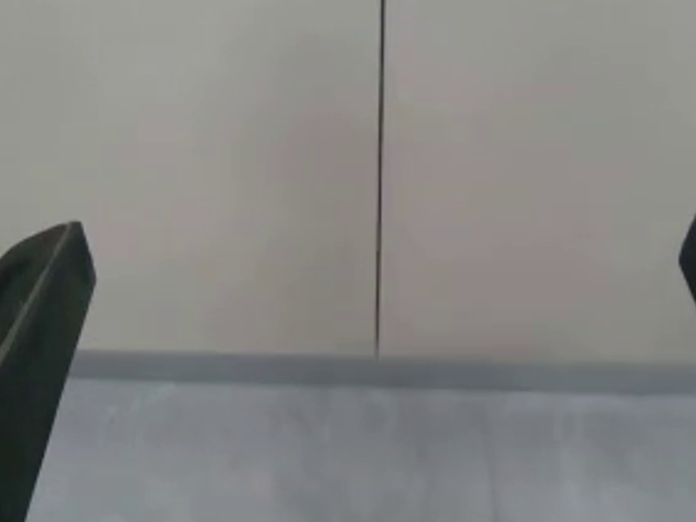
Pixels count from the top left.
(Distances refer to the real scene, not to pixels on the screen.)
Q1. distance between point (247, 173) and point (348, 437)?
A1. Approx. 36.6 cm.

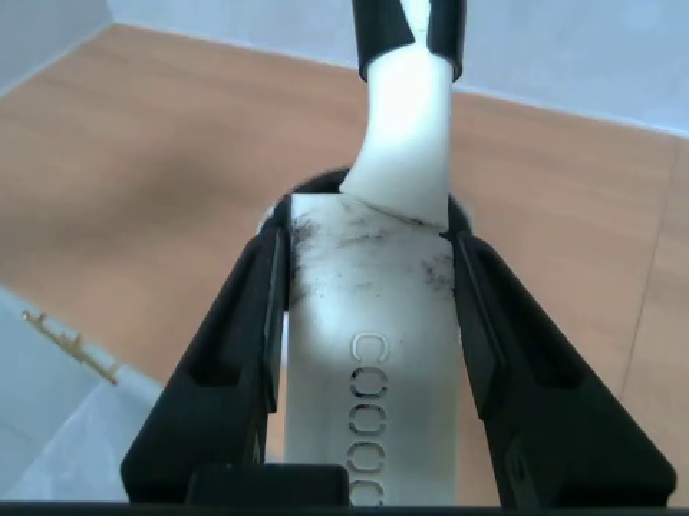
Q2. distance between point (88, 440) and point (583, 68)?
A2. Approx. 145.8 cm.

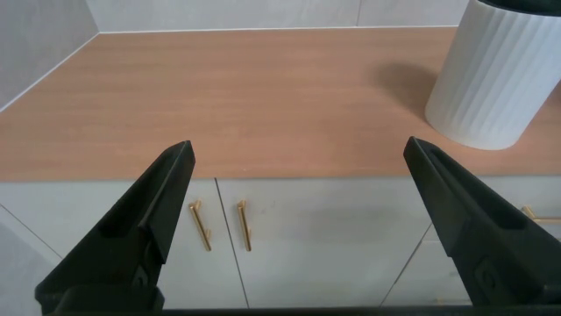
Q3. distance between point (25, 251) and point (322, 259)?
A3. Approx. 64.3 cm.

